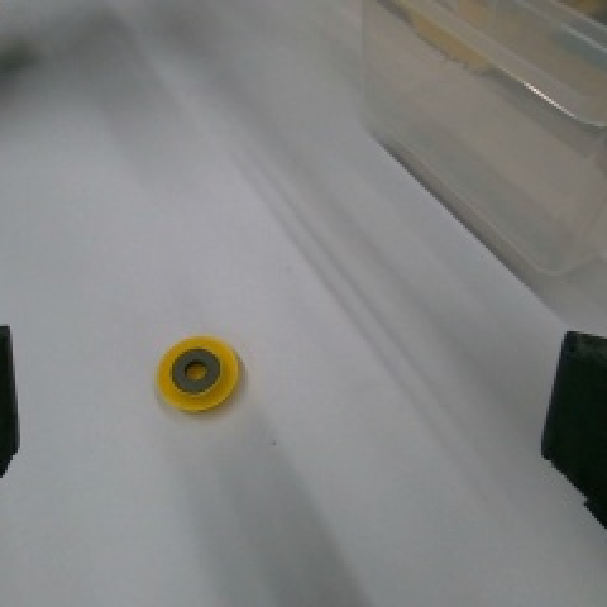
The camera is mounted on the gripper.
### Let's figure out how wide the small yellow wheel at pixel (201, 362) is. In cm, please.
Around 2.9 centimeters, I'd say.

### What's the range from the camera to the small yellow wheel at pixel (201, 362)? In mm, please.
About 204 millimeters.

